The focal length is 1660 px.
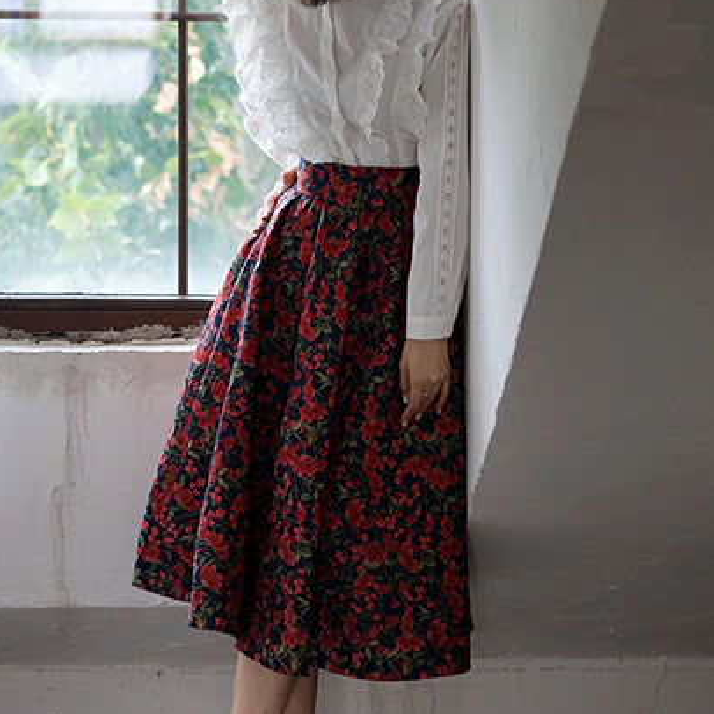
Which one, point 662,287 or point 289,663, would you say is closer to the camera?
point 662,287

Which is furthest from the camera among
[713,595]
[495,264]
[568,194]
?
[713,595]

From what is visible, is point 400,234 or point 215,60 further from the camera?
point 215,60

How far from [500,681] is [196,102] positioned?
1.08 m

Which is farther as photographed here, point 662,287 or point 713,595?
point 713,595

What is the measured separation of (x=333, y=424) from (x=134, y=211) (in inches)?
28.6

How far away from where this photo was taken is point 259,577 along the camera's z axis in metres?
2.22

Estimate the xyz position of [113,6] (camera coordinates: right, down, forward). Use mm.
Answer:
(-400, -576, 2698)

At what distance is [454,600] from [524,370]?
0.45 meters

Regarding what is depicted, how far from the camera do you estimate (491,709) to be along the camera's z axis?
9.05 feet

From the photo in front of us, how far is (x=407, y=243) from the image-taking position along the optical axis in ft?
7.28

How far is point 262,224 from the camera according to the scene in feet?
7.61

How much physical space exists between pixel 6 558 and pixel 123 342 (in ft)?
1.30

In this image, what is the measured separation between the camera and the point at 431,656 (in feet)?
7.35

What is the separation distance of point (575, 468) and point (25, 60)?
1163mm

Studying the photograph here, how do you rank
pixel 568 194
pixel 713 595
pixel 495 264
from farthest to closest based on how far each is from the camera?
pixel 713 595 → pixel 495 264 → pixel 568 194

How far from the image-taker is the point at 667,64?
1.55 metres

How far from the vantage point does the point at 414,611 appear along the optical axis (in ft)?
7.34

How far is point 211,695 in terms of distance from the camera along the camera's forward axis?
2.74 m

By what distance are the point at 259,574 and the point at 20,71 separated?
38.8 inches

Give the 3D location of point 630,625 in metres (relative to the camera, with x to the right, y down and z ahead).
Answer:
(0.43, 0.43, 2.68)

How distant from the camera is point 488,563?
95.7 inches

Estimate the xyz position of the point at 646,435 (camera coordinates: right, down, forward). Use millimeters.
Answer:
(356, 96, 2082)
